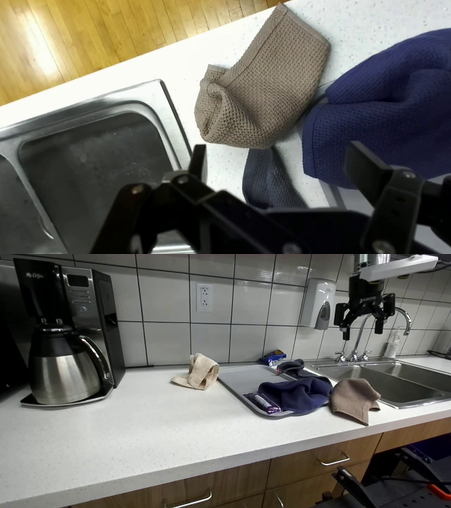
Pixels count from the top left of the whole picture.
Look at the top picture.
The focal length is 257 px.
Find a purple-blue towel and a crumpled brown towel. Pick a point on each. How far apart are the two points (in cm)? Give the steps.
Purple-blue towel: at (384, 105), depth ~ 27.1 cm
Crumpled brown towel: at (271, 85), depth ~ 34.7 cm
Offset across the image ~ 11.1 cm
Depth offset = 34.7 - 27.1 = 7.6 cm
Total distance = sqrt(offset across the image**2 + depth offset**2) = sqrt(11.1**2 + 7.6**2) = 13.5 cm
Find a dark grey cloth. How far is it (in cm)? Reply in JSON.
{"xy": [266, 180], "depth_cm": 39.9}
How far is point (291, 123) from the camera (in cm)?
32.8
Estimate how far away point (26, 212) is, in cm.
66.9
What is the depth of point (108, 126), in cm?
52.1
